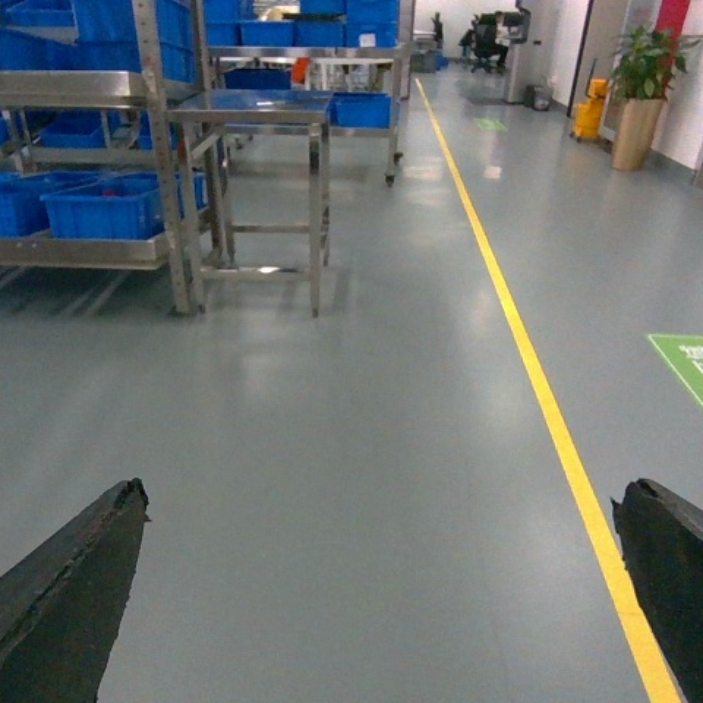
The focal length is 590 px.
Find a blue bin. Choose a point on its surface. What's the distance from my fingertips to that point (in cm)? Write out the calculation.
Where the fingertips would meet: at (374, 497), depth: about 10.1 cm
Blue bin: at (113, 208), depth: about 204.2 cm
Ahead = object depth - fingertip depth = 204.2 - 10.1 = 194.1 cm
Right of the fingertips: about -73.6 cm
Down from the fingertips: about -56.6 cm
Distance = sqrt(ahead^2 + right^2 + down^2) = sqrt(194.1^2 + (-73.6)^2 + (-56.6)^2) = 215.2 cm
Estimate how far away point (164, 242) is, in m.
2.185
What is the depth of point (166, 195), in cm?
211.5
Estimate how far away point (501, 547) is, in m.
1.366
